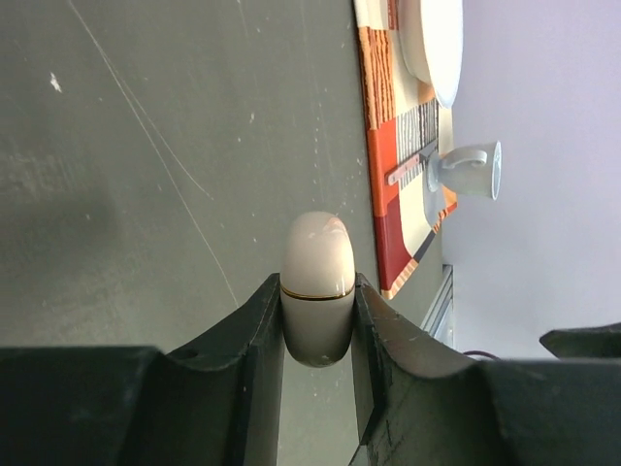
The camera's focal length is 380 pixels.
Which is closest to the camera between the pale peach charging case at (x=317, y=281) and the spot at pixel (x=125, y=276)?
Pretty sure it's the pale peach charging case at (x=317, y=281).
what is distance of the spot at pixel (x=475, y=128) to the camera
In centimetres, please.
Around 65.8 centimetres.
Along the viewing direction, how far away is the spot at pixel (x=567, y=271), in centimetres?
68.8 centimetres.
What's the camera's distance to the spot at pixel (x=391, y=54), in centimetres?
I'd say 41.6 centimetres.
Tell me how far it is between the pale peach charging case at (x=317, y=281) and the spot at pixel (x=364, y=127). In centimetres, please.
About 29.9 centimetres apart.
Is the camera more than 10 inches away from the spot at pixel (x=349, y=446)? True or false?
true
